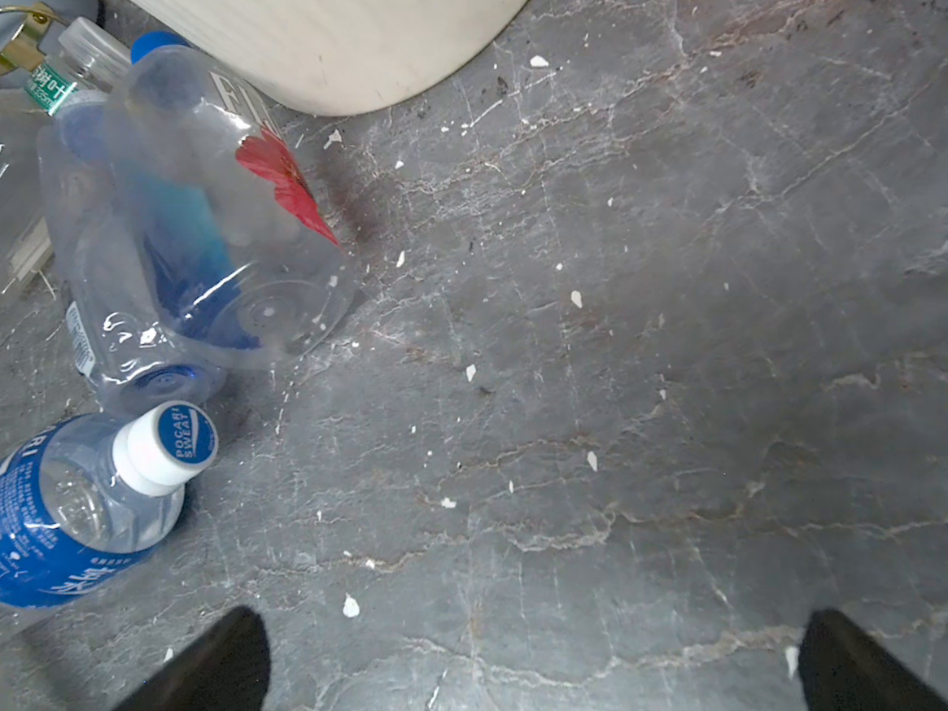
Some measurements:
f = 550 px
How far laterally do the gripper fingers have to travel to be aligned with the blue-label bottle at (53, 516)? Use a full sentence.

The lateral move that lines the hand up with the blue-label bottle at (53, 516) is 17.7 centimetres left.

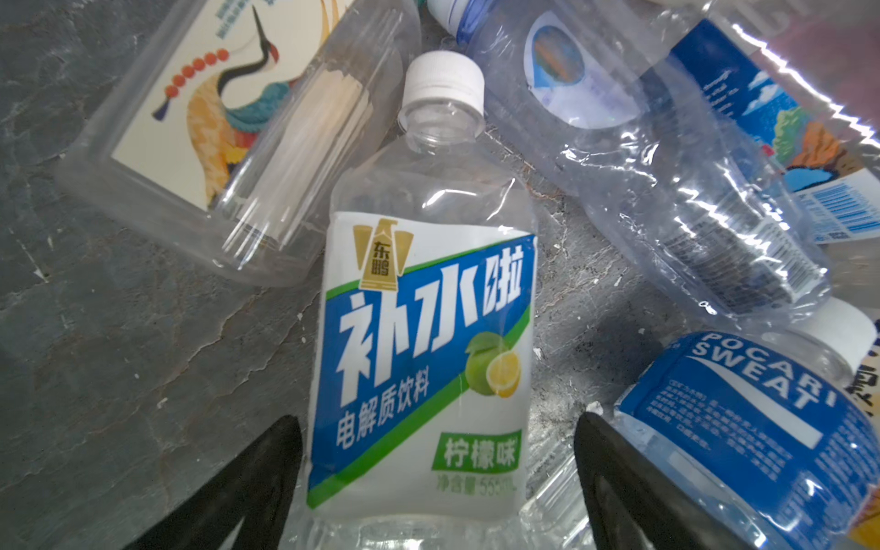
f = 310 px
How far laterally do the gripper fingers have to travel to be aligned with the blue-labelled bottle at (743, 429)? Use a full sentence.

The lateral move that lines the hand up with the blue-labelled bottle at (743, 429) is 9.7 centimetres right.

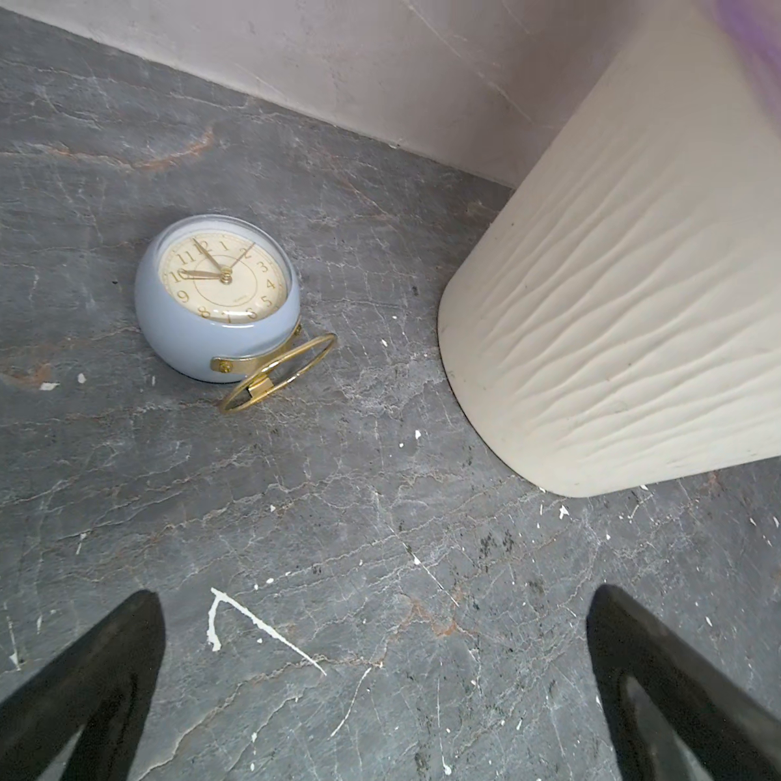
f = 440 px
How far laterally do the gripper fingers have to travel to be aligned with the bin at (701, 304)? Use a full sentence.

The lateral move that lines the hand up with the bin at (701, 304) is 14.4 centimetres right.

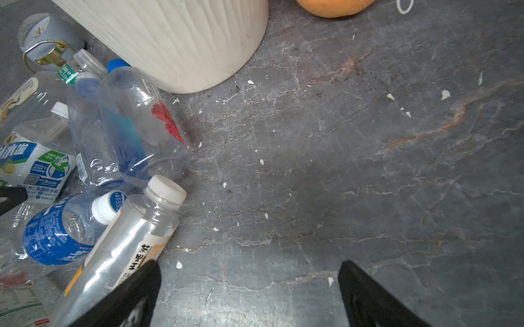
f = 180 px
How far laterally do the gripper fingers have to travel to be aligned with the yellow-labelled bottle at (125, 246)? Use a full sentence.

The lateral move that lines the hand up with the yellow-labelled bottle at (125, 246) is 11.2 centimetres left.

